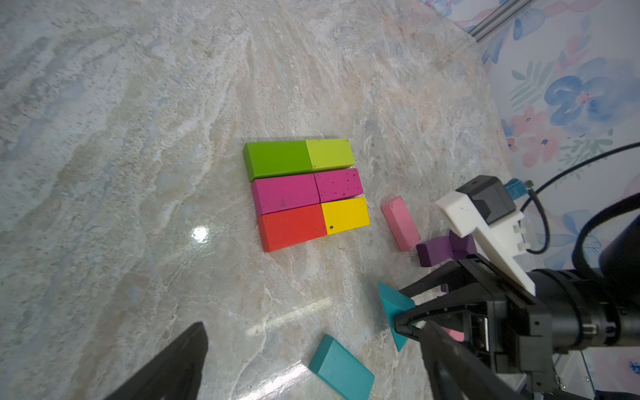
Does aligning the hand with the small purple block @ x=434, y=250 involve moving right? True or false? True
Gripper fingertips — closer to the teal block @ x=334, y=364 or the pink block @ x=394, y=209? teal block
Can you tell how far the small purple block @ x=434, y=250 is from the camera? (in centimetres) Digits only. 29.9
what's the side-to-side gap from the fingers to the rectangle @ x=292, y=227
(in centimetres) left by 2.0
What is the projected distance from the fingertips to the rectangle @ x=292, y=227 along the approach direction? (in centimetres) Digits only. 10.5
